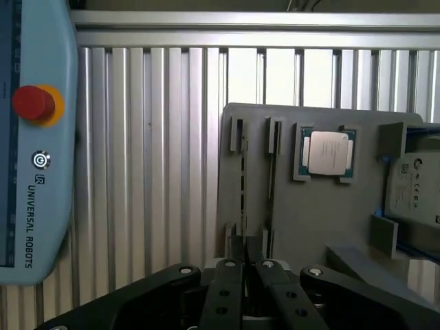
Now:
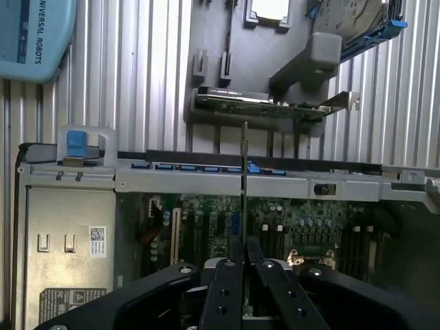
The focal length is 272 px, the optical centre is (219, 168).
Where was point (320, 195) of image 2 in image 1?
out of view
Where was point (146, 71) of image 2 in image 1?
[164, 243]
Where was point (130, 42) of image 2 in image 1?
[143, 208]
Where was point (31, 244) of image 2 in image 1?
out of view
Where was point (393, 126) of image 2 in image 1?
out of view
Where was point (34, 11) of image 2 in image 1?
[22, 204]
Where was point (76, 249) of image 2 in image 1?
out of view
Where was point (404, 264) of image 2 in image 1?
out of view
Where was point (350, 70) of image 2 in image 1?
out of view
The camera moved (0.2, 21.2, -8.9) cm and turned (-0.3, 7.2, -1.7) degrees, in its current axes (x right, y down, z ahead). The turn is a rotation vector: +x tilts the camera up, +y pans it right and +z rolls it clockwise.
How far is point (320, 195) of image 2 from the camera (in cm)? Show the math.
Same point in image 1: out of view, so can't triangulate
Depth by eye: about 23.1 cm
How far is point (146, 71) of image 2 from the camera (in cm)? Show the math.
Same point in image 1: (164, 243)
Lens distortion: small
Without the rotation = (164, 243) rotated by (0.3, -7.2, 1.7) degrees = (125, 242)
Shift in y = 242 - 71 = 171 px
Pixels from centre = 242 - 168 = 74 px
Depth = (focal length * move down - pixels from centre * move ahead) / shift = (272 * 21.2 - 74 * (-8.9)) / 171 = (5766.4 - (-658.6)) / 171 = 6425 / 171 = 37.6 cm
